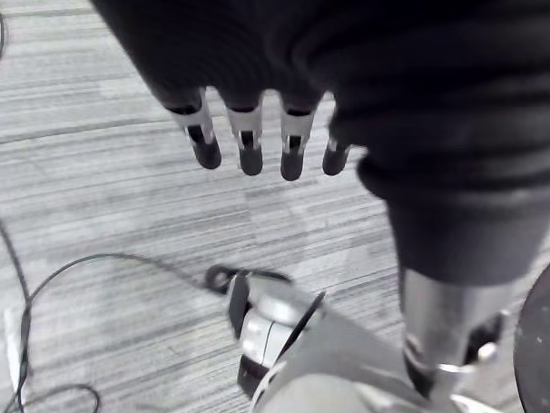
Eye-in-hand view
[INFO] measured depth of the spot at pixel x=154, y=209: 56.7 centimetres
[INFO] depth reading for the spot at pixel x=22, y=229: 52.5 centimetres
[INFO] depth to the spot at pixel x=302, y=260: 58.9 centimetres
